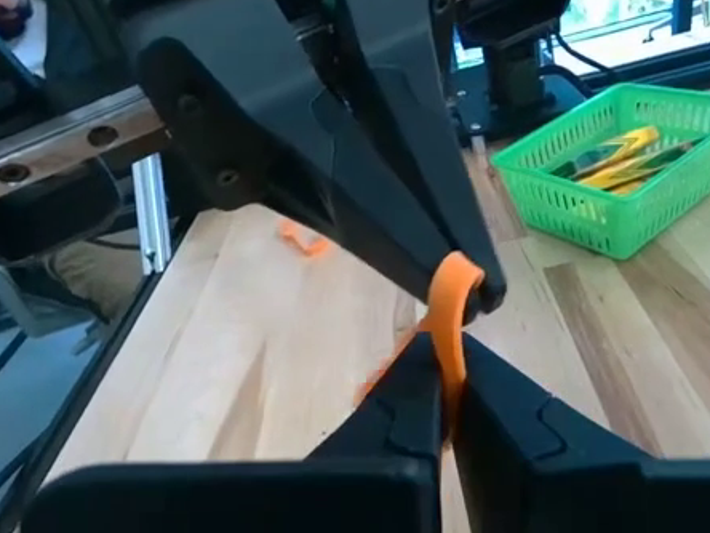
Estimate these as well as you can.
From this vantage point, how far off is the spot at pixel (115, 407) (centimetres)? 35.5 centimetres
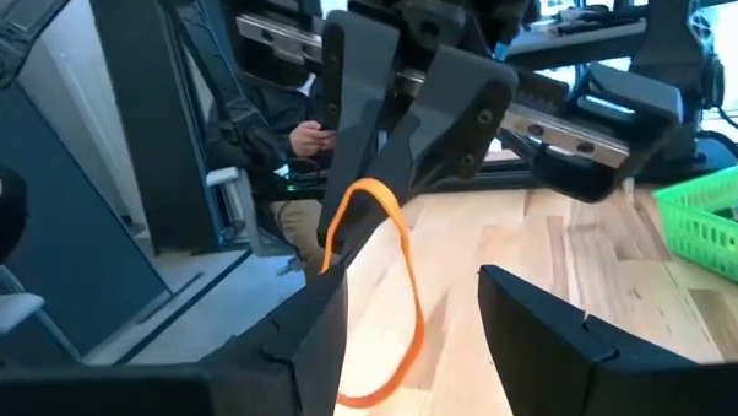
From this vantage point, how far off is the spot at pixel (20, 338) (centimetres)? 163.3 centimetres
